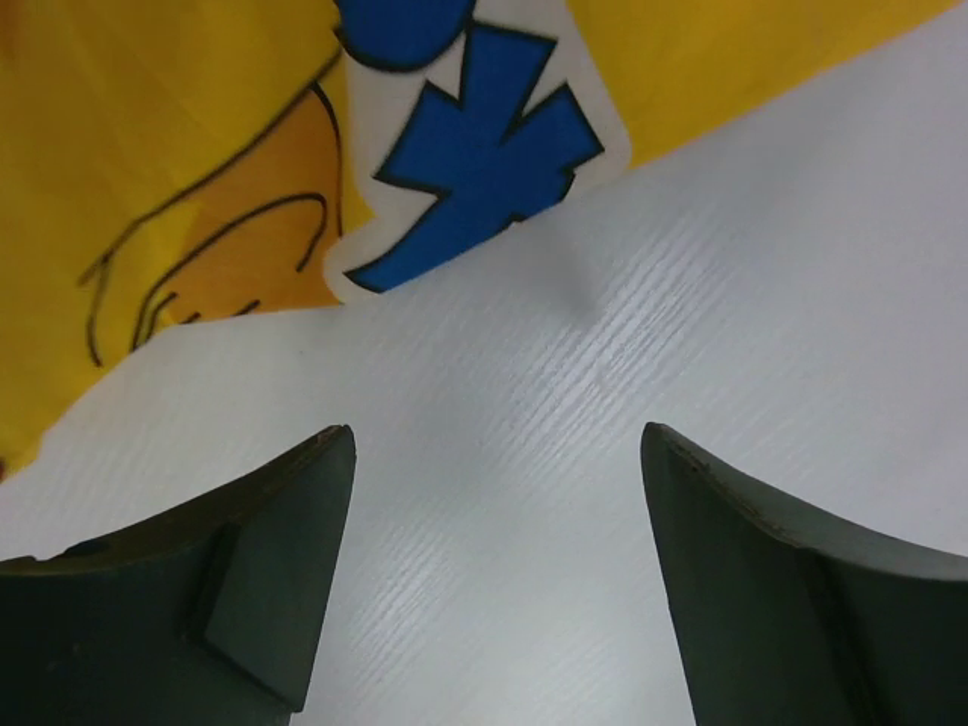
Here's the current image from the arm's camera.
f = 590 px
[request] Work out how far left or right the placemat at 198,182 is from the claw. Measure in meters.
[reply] 0.076 m left
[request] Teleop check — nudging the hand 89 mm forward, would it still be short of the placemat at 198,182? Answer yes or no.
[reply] no
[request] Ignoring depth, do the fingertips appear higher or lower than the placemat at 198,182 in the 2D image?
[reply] lower
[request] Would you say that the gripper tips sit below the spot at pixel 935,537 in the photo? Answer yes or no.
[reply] no
